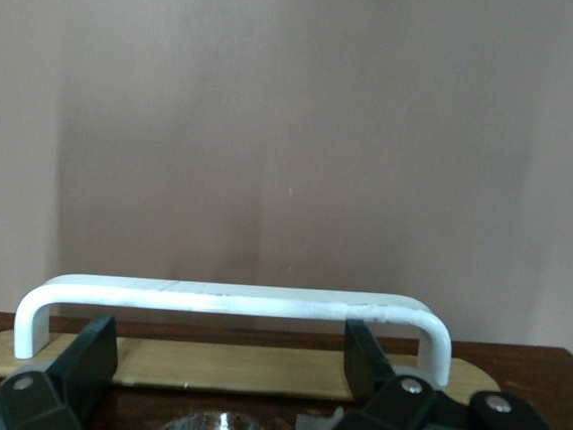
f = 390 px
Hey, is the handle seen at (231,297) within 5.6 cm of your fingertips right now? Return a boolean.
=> True
